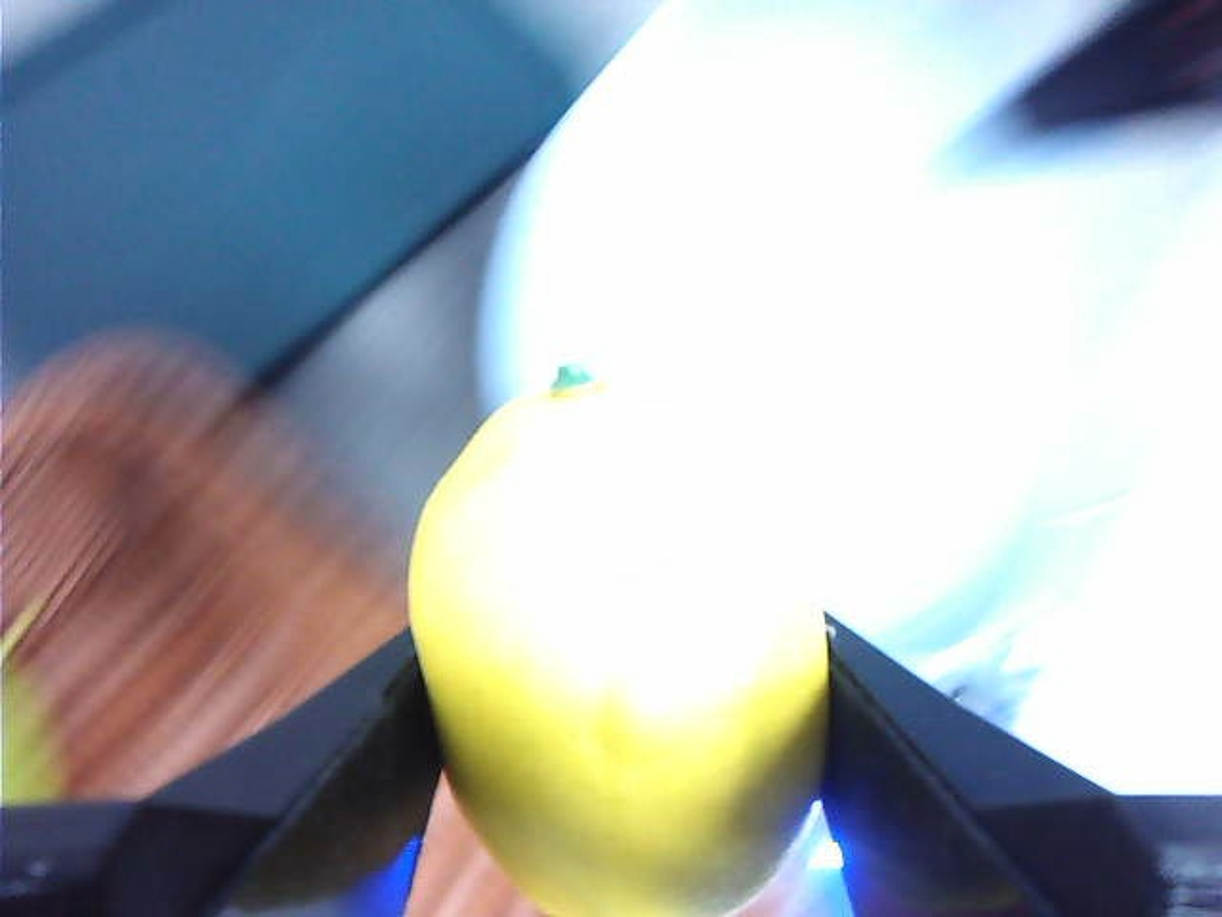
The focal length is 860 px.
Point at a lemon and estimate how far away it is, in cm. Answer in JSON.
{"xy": [621, 660], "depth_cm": 9.4}
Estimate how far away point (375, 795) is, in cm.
10.2
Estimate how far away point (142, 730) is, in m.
0.280
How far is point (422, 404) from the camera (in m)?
0.341
